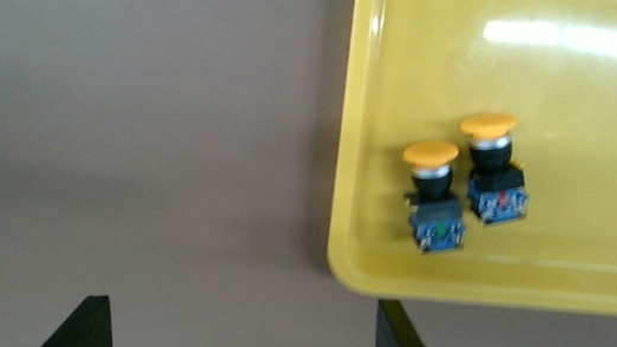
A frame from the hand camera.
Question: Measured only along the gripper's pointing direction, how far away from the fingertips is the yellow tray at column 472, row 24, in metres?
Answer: 0.189 m

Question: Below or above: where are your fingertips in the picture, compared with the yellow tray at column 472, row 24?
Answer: below

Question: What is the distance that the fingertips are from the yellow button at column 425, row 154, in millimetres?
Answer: 211 mm

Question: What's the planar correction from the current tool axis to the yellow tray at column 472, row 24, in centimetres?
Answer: right by 15.8 cm and up by 12.7 cm

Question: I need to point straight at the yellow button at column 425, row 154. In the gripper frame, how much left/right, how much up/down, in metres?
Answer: right by 0.119 m and up by 0.032 m

